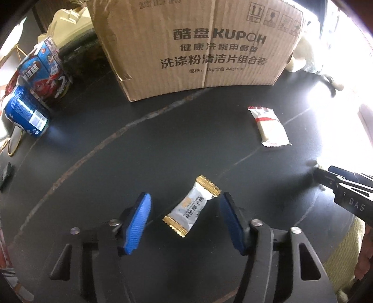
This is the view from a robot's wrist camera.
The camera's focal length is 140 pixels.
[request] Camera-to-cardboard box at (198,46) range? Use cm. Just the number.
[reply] 11
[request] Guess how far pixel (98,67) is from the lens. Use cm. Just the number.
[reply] 21
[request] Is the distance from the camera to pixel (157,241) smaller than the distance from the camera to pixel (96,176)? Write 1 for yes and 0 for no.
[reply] 1
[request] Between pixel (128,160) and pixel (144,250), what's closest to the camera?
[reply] pixel (144,250)
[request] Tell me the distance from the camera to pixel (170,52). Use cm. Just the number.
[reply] 11
